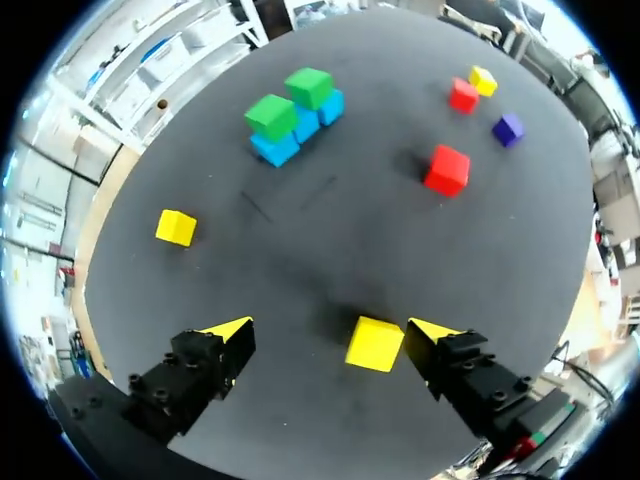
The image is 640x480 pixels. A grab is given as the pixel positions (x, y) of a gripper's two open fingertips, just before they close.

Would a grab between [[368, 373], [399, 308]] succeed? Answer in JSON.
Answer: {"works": true}

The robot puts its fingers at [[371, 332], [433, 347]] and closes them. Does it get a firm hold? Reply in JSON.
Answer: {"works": false, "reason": "finger_hits_object"}

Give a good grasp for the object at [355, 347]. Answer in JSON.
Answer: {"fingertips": [[338, 328], [404, 347]]}

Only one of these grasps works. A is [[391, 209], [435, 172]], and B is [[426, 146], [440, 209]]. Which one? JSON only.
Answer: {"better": "B", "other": "finger_hits_object"}

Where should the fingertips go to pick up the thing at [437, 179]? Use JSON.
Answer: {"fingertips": [[416, 164], [468, 188]]}

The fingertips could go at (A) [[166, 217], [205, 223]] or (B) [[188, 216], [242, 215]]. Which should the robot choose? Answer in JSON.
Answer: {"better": "A", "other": "finger_hits_object"}

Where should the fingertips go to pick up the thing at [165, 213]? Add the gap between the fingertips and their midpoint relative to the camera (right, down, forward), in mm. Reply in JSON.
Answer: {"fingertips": [[178, 253], [185, 208]], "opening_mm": 50, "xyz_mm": [-160, -16, 187]}

